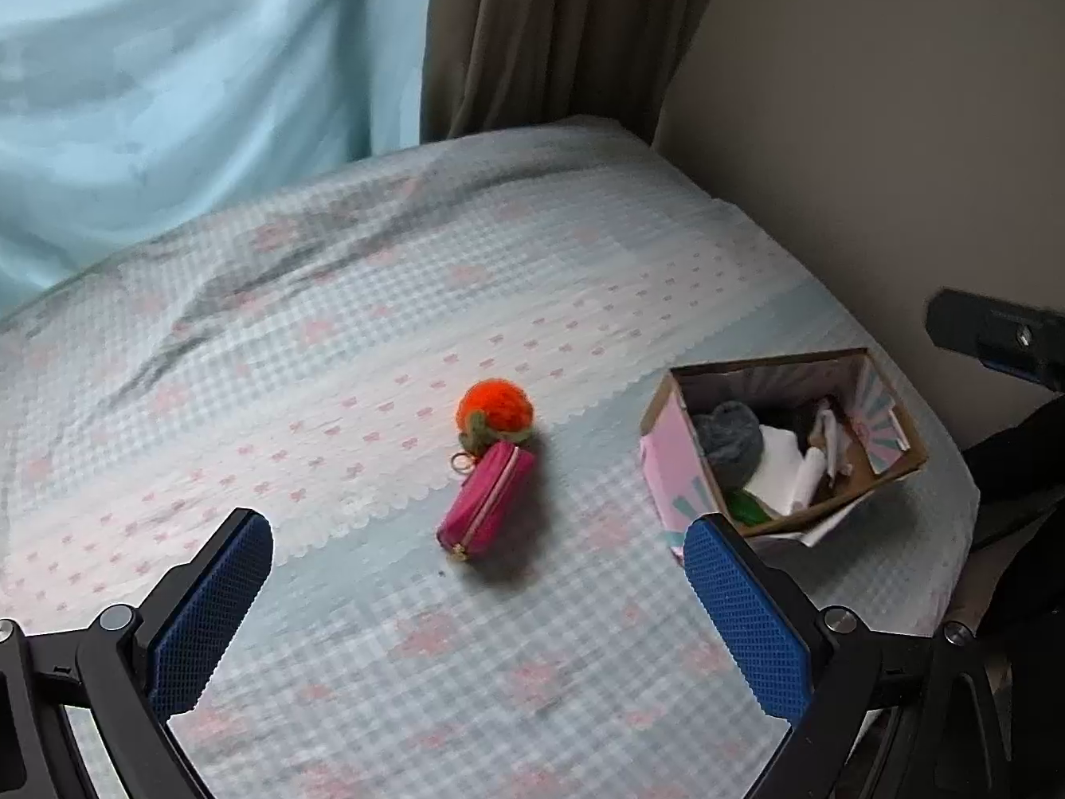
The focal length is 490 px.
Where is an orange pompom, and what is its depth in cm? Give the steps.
Pixel: (494, 406)
Opposite edges: (456, 426), (532, 403)
Apparent size = sqrt((532 - 456)^2 + (426 - 403)^2) = 79 px
Physical size: about 7.4 cm
Distance from the camera = focal length * physical size / apparent size = 490 * 7.4 / 79 = 45.9 cm
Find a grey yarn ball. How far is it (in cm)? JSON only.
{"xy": [726, 429], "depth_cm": 42.9}
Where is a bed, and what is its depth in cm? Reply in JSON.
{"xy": [399, 684], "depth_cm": 34.6}
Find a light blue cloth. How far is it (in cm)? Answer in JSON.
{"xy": [121, 88], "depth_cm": 51.6}
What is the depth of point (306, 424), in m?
0.478
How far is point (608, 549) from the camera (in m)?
0.432
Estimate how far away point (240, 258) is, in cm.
55.1
